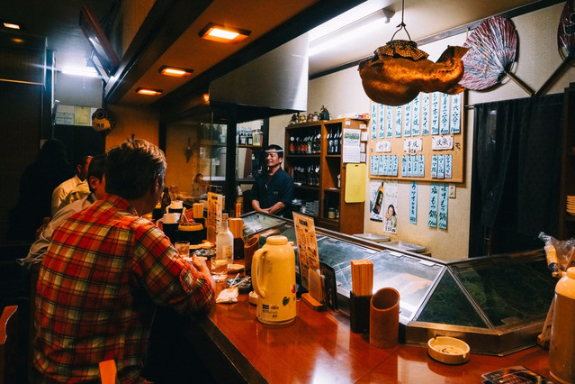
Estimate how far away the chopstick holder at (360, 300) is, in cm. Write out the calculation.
Endpoints: (362, 259), (361, 333)
True span: about 27.2 cm
Apparent span = sqrt((362 - 361)^2 + (333 - 259)^2) = 74 px
Focal length: about 370 px
Distance = focal length * true span / apparent span = 370 * 27.2 / 74 = 136.0 cm
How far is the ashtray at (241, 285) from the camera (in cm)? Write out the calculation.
Endpoints: (226, 285), (251, 284)
True span: about 13.2 cm
Apparent span = sqrt((251 - 226)^2 + (285 - 284)^2) = 25 px
Distance = focal length * true span / apparent span = 370 * 13.2 / 25 = 195.4 cm
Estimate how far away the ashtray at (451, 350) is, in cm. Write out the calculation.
Endpoints: (427, 347), (470, 353)
True span: about 13.8 cm
Apparent span = sqrt((470 - 427)^2 + (353 - 347)^2) = 43 px
Distance = focal length * true span / apparent span = 370 * 13.8 / 43 = 118.7 cm
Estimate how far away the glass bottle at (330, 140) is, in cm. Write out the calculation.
Endpoints: (331, 130), (330, 153)
True span: about 35.6 cm
Apparent span = sqrt((331 - 330)^2 + (153 - 130)^2) = 23 px
Distance = focal length * true span / apparent span = 370 * 35.6 / 23 = 572.7 cm
